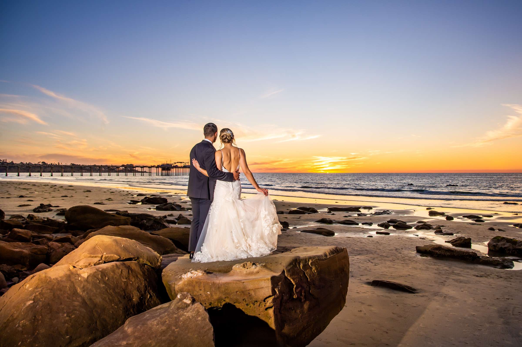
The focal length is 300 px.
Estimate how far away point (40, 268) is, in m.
5.379
